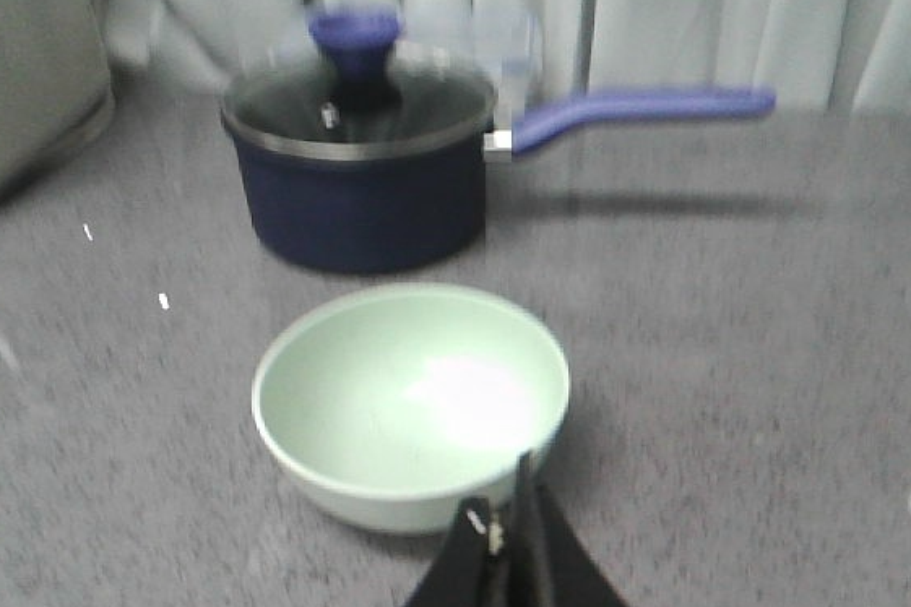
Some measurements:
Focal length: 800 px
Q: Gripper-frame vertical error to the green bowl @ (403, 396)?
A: Down: 0.099 m
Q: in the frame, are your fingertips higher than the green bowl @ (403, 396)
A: No
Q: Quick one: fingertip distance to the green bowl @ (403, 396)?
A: Approx. 0.290 m
